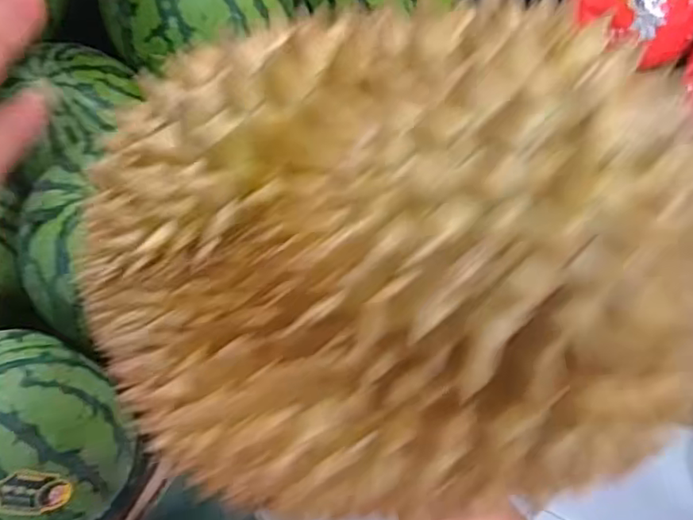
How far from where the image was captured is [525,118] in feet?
0.423

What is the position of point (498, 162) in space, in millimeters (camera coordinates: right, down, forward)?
(34, -21, 127)

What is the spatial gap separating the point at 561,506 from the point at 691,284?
161.9 cm

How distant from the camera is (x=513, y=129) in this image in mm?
128

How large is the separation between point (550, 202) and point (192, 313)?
12.1cm

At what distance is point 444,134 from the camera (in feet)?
0.438

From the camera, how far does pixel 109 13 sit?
720 millimetres

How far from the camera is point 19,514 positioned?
0.498 metres

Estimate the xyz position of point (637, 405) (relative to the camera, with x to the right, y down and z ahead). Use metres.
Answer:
(0.076, 0.038, 0.146)

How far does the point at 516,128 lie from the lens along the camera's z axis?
12.8cm

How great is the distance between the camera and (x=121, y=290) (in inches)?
8.31

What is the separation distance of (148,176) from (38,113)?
0.108m

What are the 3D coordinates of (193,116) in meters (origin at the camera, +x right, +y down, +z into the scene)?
(-0.049, -0.046, 0.192)

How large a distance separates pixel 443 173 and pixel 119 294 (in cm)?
13.5

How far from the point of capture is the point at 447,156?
13.2 centimetres

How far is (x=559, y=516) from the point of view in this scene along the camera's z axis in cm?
150.8
